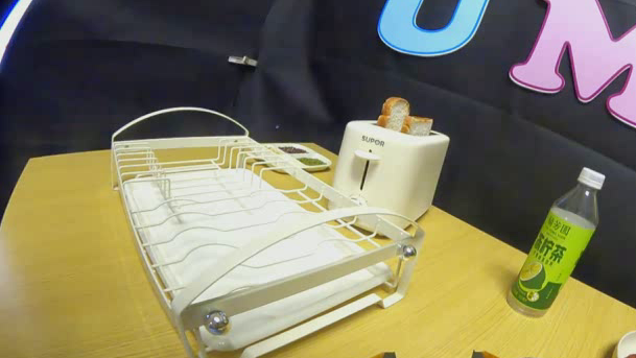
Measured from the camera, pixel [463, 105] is 65.5 cm away.
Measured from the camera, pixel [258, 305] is 22.4 cm away.
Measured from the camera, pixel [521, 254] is 50.7 cm away.
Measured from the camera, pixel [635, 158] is 40.8 cm away.
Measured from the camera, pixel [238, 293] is 20.8 cm away.
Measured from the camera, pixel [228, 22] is 96.7 cm away.
